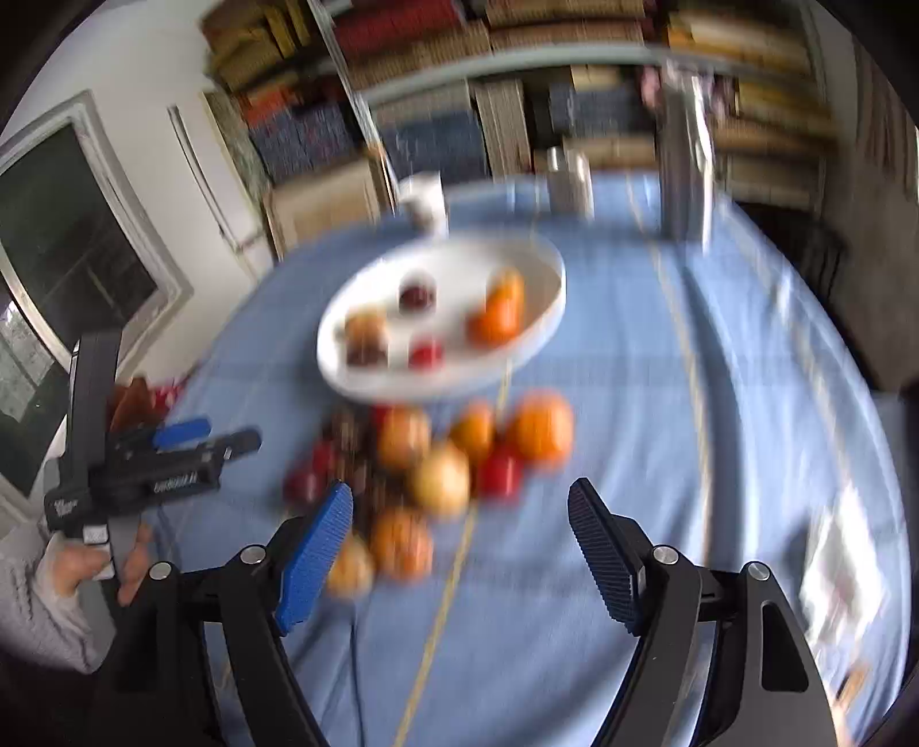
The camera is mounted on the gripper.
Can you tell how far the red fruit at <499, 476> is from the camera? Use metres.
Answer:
0.211 meters
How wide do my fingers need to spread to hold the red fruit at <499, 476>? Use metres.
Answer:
0.028 meters
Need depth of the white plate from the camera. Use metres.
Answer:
0.410 meters
